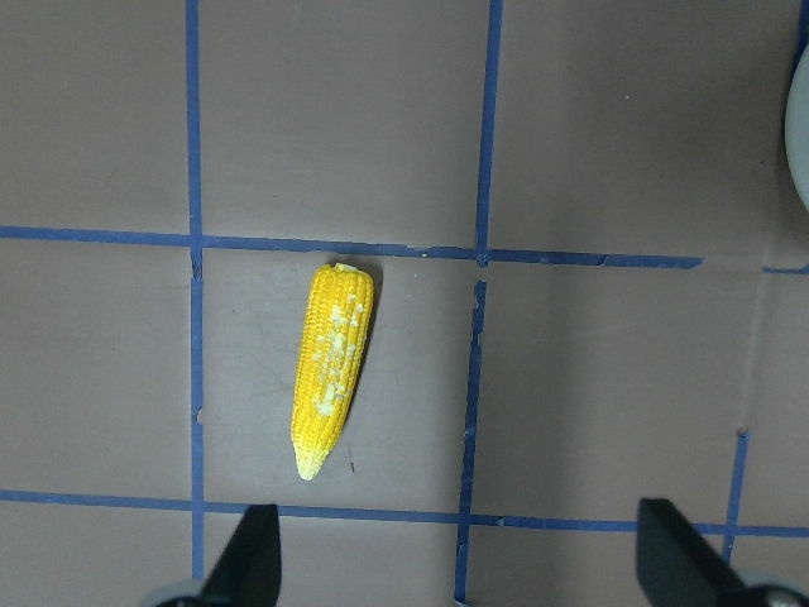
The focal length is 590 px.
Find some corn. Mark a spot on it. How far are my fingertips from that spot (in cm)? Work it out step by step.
Where the fingertips would meet: pixel (453, 516), depth ≈ 16.0 cm
Corn: pixel (341, 291), depth ≈ 45.2 cm
Forward = object depth - fingertip depth = 45.2 - 16.0 = 29.2 cm
Right of the fingertips ≈ -6.3 cm
Down from the fingertips ≈ -6.9 cm
Distance = √(forward² + right² + down²) = √(29.2² + (-6.3)² + (-6.9)²) = 30.7 cm
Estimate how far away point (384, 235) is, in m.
0.49
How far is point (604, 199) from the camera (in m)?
0.48
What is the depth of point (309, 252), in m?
0.49
